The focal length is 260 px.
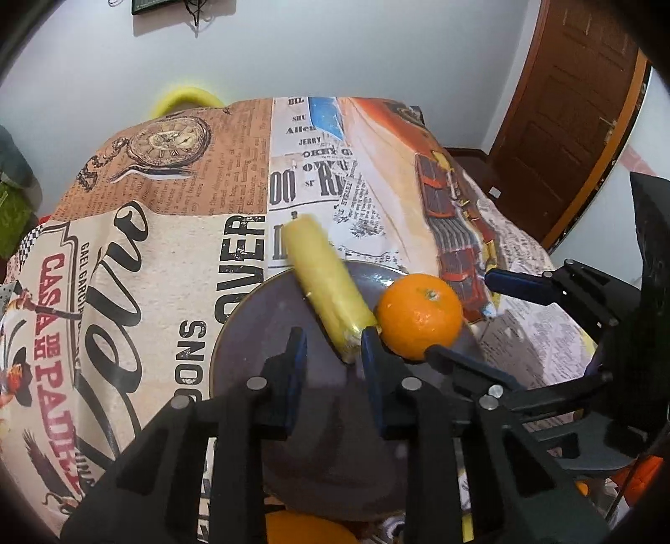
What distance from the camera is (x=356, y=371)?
168 mm

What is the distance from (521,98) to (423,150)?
182.7cm

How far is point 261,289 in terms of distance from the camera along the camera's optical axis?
0.597 feet

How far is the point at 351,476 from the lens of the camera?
117 mm

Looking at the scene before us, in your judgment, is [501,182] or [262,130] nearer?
[262,130]

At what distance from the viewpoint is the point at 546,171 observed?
126.5cm

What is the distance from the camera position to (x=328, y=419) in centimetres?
14.5

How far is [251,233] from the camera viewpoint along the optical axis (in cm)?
23.8

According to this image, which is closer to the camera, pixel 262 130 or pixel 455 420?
pixel 455 420

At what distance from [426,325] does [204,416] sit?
5.34 inches

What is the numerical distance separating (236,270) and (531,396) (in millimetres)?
222

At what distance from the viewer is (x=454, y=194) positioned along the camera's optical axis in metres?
0.320

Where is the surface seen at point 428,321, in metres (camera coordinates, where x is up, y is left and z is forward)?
(-0.033, -0.060, 0.156)

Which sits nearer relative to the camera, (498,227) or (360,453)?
(360,453)

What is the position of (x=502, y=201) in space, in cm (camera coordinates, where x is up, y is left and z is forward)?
(46.4, -113.8, 145.3)

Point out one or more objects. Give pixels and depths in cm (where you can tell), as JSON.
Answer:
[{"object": "brown door", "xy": [578, 105]}, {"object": "dark round plate", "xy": [251, 335], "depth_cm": 16.3}]

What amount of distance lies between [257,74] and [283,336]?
1123mm

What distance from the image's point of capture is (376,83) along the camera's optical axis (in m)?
1.052
